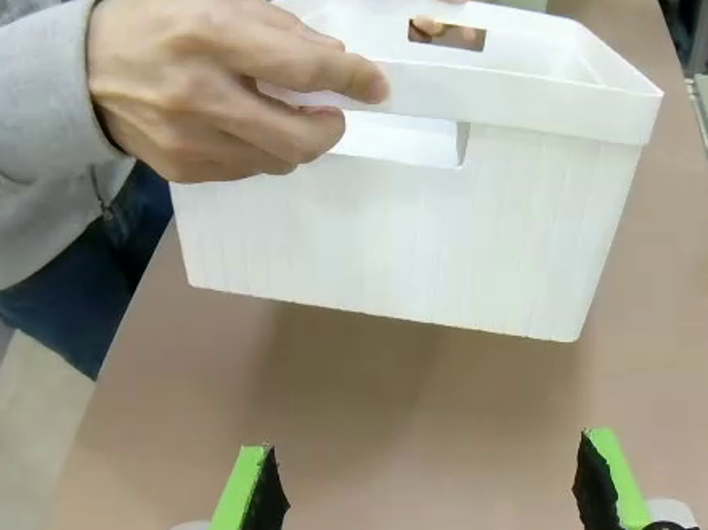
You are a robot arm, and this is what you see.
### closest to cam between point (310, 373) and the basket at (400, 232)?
the basket at (400, 232)

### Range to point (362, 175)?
roughly 0.308 m

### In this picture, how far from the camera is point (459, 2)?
roughly 0.511 m

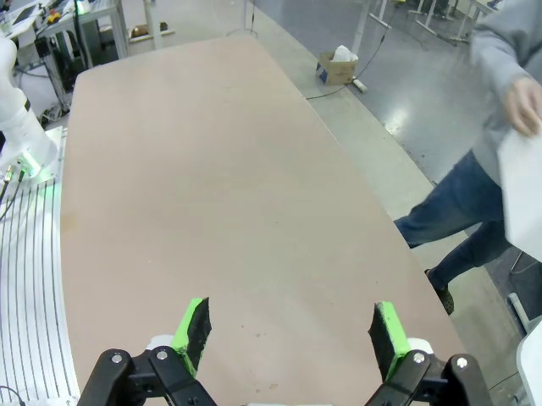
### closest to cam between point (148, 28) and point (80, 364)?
point (80, 364)

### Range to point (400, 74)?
roughly 2.678 m

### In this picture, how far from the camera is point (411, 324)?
roughly 0.435 m

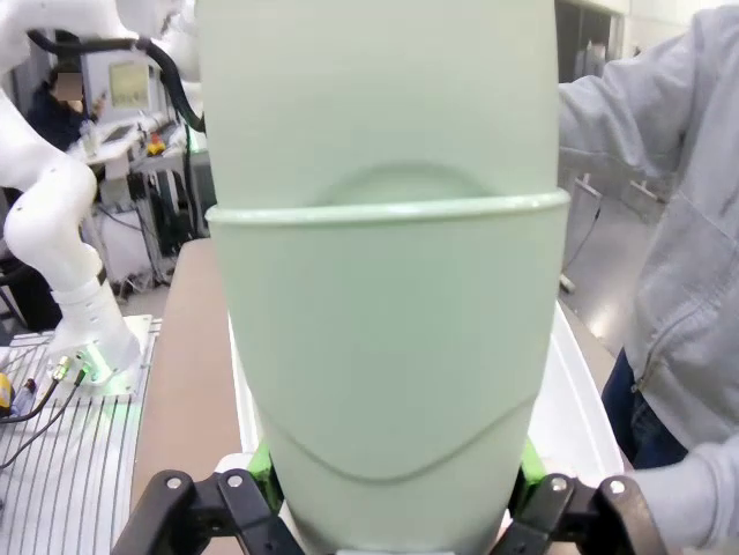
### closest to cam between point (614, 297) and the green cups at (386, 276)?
the green cups at (386, 276)

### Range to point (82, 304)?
roughly 0.626 m

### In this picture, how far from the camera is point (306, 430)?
roughly 0.071 m

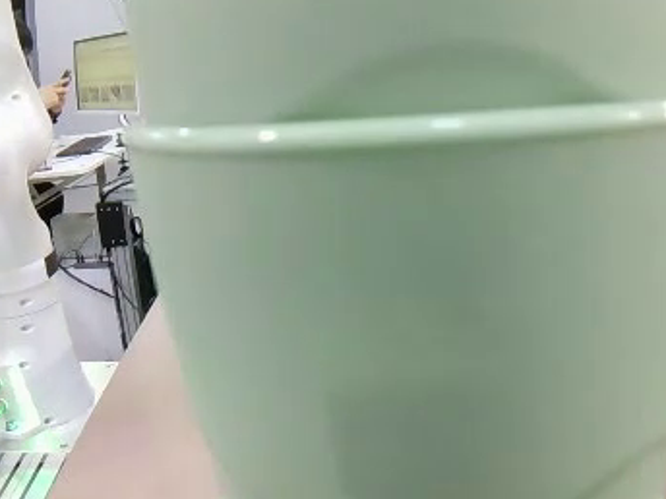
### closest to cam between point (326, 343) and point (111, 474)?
point (326, 343)

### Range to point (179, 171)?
roughly 0.063 m

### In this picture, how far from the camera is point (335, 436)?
roughly 0.066 m

